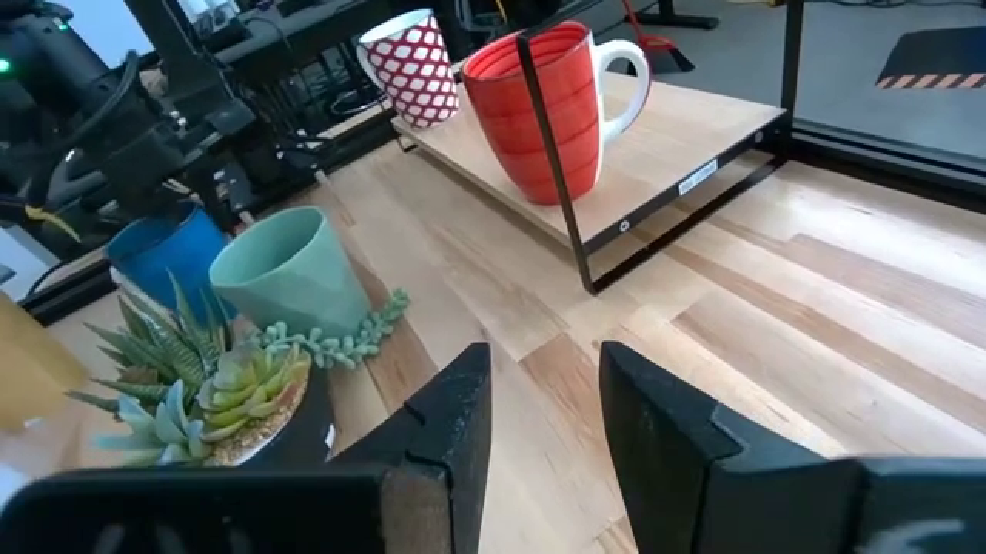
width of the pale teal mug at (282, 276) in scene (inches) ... 3.1
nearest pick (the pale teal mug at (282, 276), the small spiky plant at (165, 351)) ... small spiky plant
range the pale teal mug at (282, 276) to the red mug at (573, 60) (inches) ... 8.9
